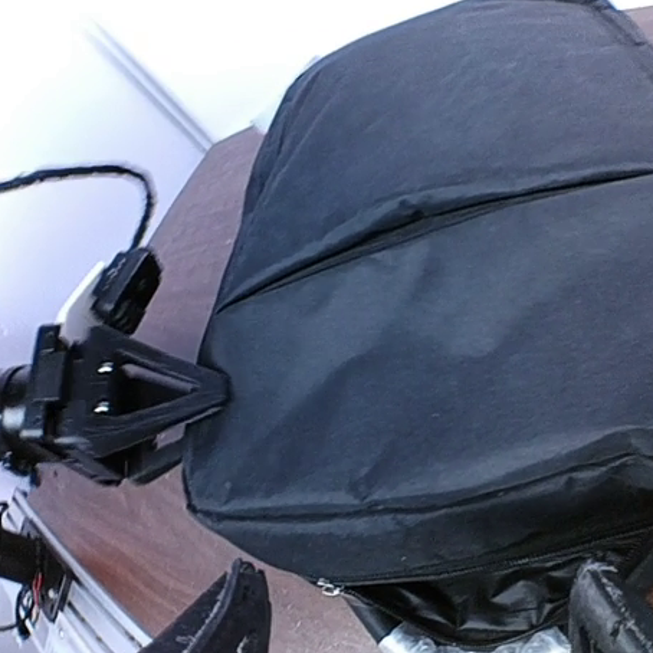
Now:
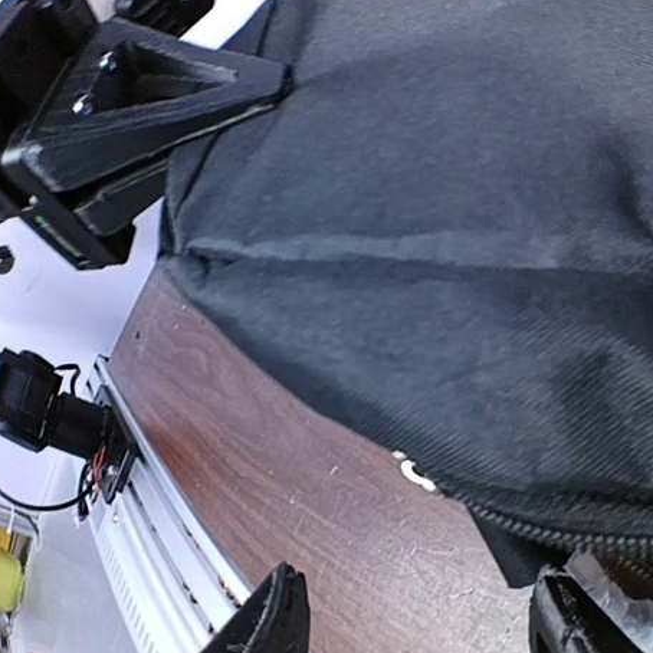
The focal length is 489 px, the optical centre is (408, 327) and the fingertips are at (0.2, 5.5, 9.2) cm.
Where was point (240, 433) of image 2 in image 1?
[165, 556]
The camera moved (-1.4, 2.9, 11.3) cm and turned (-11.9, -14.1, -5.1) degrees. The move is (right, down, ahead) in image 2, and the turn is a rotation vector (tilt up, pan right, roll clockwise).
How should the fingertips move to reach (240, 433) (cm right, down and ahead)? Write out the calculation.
Same point in image 1: (165, 556)
Lens distortion: too large to triangulate
Depth ~ 30.0 cm
Right of the camera ~ -10.9 cm
Down from the camera ~ 6.9 cm
From the fingertips = (right, down, depth) - fingertips = (-10.9, 6.9, 30.0) - (0.2, 5.5, 9.2) = (-11.1, 1.4, 20.8) cm
Would closing now pinch that exact spot? no
